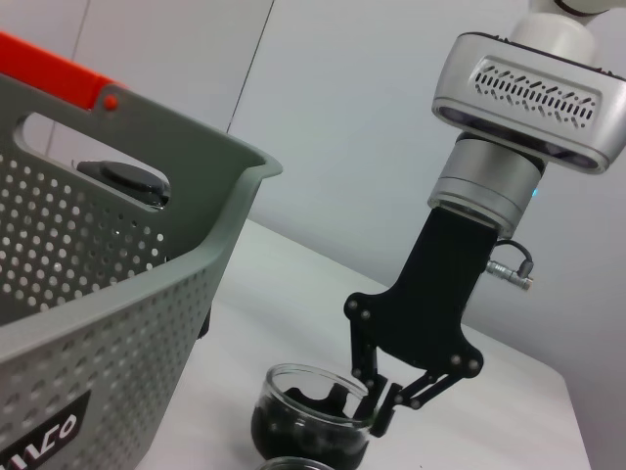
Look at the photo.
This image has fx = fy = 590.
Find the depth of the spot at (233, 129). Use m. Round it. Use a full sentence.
Seen from the camera, the spot at (233, 129) lies at a depth of 0.94 m.
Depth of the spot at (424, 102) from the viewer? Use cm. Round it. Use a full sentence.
The distance between the lens and the spot at (424, 102) is 86 cm.
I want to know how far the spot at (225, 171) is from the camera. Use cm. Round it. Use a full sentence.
Relative to the camera, the spot at (225, 171) sits at a depth of 34 cm.
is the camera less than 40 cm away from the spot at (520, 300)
No.
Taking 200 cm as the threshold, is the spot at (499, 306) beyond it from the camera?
No.
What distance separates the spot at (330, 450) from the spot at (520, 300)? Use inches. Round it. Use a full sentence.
The straight-line distance between the spot at (330, 450) and the spot at (520, 300) is 23 in.
